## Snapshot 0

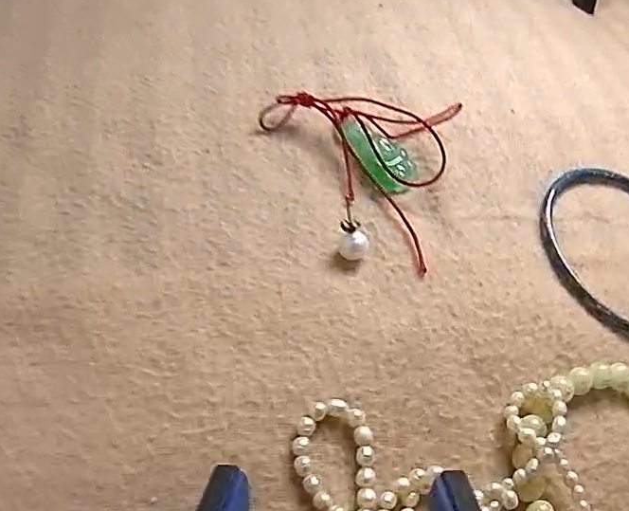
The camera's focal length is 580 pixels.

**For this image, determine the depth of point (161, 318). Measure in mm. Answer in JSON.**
{"estimate_mm": 143}

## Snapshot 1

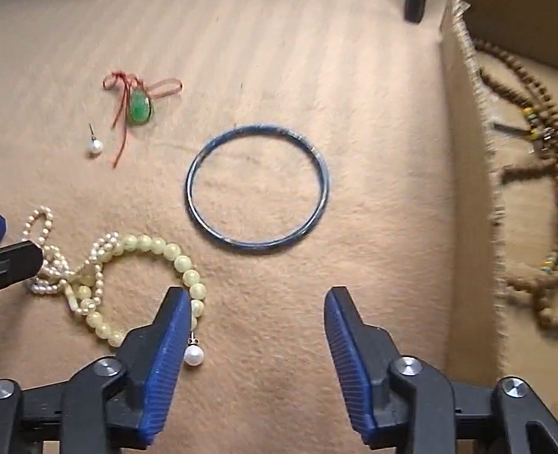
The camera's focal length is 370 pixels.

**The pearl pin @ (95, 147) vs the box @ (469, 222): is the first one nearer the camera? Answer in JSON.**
{"estimate": false}

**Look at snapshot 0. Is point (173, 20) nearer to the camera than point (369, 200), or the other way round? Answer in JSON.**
{"estimate": "point (369, 200)"}

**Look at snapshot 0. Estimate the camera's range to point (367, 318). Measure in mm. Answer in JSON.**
{"estimate_mm": 152}

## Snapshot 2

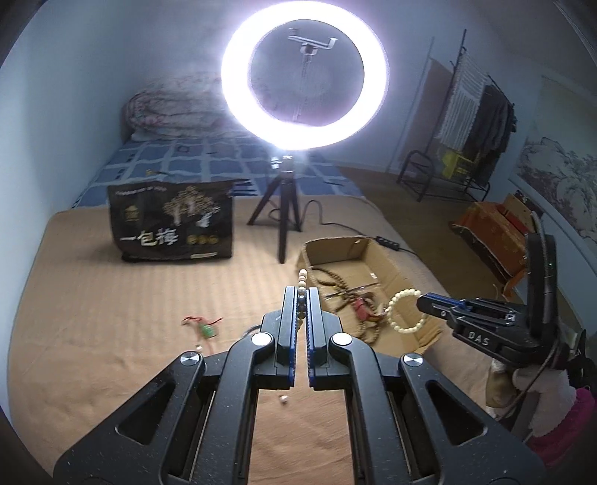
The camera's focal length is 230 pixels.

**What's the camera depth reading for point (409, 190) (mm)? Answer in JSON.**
{"estimate_mm": 1931}

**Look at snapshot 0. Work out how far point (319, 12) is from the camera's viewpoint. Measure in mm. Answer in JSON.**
{"estimate_mm": 224}

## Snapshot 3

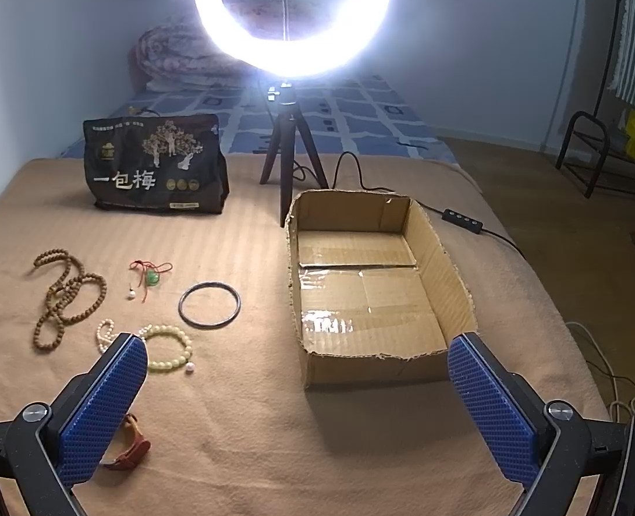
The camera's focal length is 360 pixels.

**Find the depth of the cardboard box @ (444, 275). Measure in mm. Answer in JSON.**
{"estimate_mm": 393}

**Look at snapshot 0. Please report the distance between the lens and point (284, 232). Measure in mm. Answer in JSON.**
{"estimate_mm": 163}

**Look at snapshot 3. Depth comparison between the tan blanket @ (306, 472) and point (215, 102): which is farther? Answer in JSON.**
{"estimate": "point (215, 102)"}

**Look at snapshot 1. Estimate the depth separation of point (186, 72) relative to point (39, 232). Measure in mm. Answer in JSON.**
{"estimate_mm": 38}

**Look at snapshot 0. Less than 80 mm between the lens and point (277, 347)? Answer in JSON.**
{"estimate": false}

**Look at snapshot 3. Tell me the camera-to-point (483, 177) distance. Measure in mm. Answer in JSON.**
{"estimate_mm": 1489}

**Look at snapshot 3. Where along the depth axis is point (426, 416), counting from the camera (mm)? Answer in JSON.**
{"estimate_mm": 306}

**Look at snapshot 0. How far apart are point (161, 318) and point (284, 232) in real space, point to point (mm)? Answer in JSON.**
{"estimate_mm": 42}

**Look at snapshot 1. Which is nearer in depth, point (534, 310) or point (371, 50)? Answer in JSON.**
{"estimate": "point (534, 310)"}

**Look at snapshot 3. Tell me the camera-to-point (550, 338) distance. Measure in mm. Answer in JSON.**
{"estimate_mm": 381}

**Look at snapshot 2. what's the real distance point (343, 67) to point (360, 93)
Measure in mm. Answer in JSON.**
{"estimate_mm": 52}

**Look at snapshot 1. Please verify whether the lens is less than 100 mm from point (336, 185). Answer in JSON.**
{"estimate": false}

